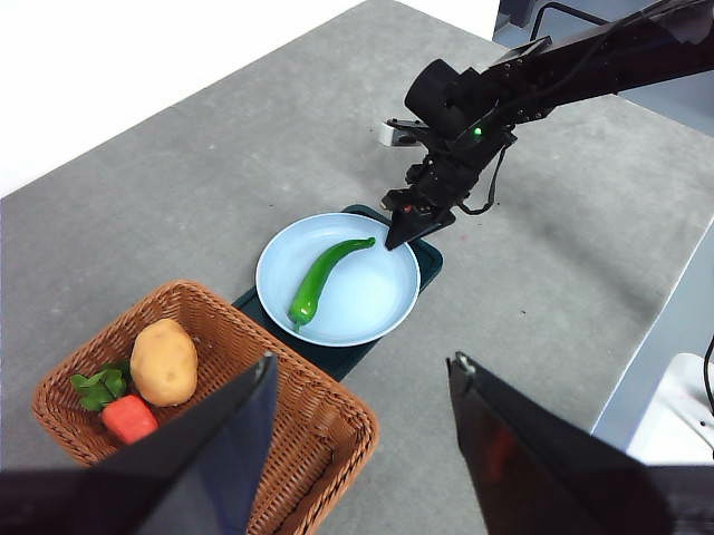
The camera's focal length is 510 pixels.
sensor-to-round tan fruit located at 163,362 distance - 49.3 centimeters
real distance the point at 12,25 to the round tan fruit located at 163,362 - 45.8 centimeters
closest to lens, the point at 538,291 or the point at 304,376 - the point at 304,376
the brown wicker basket located at 324,411 distance from lens - 50.7 centimeters
camera depth of the point at 595,388 - 56.3 centimeters
farther from camera (the point at 12,25 vs the point at 346,58) - the point at 346,58
